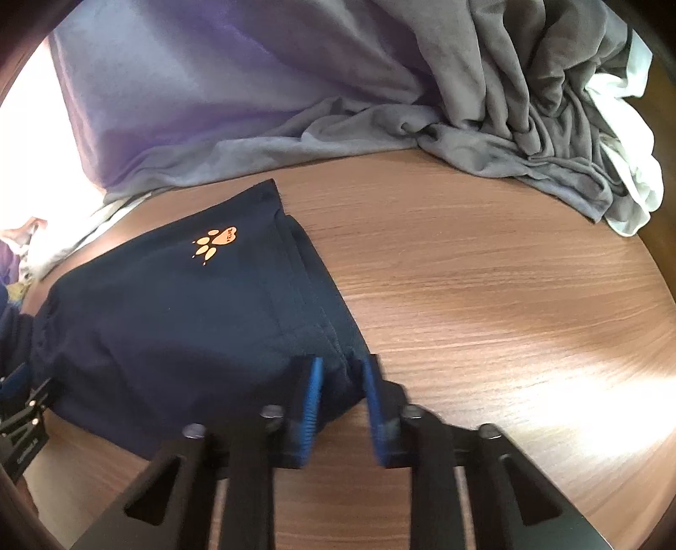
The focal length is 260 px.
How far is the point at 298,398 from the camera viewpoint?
0.279 feet

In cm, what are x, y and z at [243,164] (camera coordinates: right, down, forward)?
(-11.4, -14.1, 25.5)

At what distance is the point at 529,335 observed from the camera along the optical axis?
0.138 m

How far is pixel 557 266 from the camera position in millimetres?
160

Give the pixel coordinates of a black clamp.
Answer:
[19,444]

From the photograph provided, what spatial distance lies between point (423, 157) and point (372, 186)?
79mm

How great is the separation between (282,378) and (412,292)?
0.097m

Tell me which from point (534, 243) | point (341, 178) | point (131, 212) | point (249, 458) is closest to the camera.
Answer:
point (249, 458)

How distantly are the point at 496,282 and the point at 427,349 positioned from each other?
0.240 feet

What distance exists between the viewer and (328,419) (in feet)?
0.398

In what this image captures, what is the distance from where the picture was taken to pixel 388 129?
0.806 ft

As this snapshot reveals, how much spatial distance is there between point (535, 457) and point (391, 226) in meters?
0.197

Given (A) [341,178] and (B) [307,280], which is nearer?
(B) [307,280]

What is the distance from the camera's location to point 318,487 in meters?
0.109

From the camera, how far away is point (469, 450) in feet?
0.202

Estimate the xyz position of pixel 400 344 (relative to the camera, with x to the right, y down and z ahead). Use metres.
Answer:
(0.034, 0.033, 0.150)

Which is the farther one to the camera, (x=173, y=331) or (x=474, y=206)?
(x=474, y=206)

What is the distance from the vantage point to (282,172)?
26.0cm

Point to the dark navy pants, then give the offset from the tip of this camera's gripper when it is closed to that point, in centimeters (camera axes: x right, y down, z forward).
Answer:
(168, 329), offset (-12.3, -0.8, 2.0)
